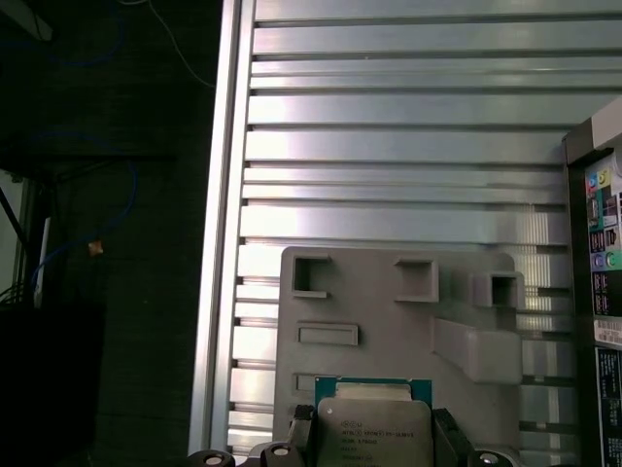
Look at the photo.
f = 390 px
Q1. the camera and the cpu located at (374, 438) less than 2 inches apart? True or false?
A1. False

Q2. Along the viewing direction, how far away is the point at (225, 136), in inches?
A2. 15.7 inches

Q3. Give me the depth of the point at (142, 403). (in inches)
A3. 47.5 inches

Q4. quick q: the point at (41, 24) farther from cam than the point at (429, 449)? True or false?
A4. True

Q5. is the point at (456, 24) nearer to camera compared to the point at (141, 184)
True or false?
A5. True

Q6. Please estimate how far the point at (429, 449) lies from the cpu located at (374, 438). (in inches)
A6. 0.8 inches

